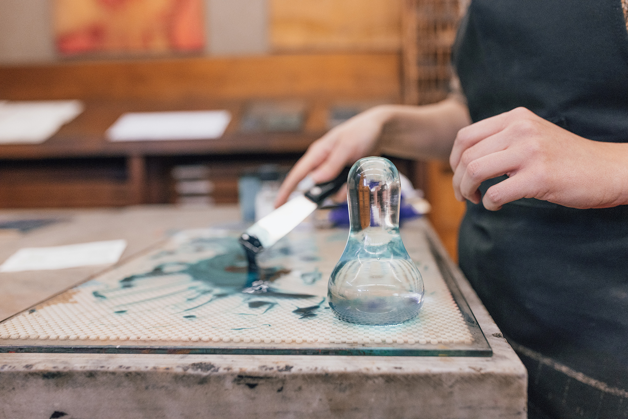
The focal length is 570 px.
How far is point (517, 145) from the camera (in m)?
0.503
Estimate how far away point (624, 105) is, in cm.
55.4
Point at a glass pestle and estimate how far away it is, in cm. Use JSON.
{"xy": [374, 252], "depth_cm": 49.8}
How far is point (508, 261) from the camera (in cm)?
60.6
